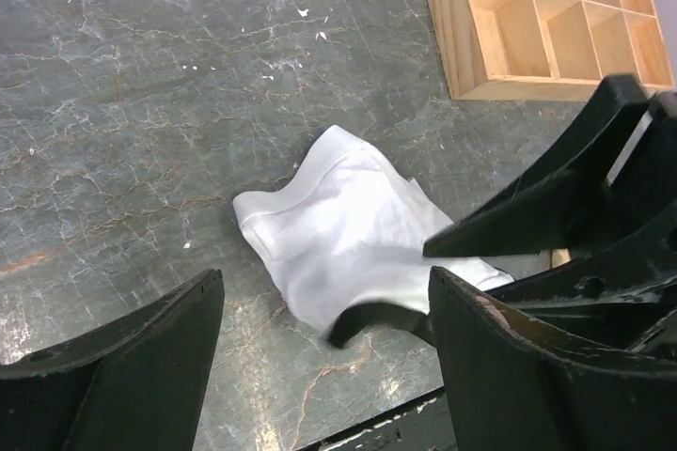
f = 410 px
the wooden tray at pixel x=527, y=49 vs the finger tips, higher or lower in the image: higher
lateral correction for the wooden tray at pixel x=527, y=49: right
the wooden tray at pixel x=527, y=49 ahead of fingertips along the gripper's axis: 37.1 cm
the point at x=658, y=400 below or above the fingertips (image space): below
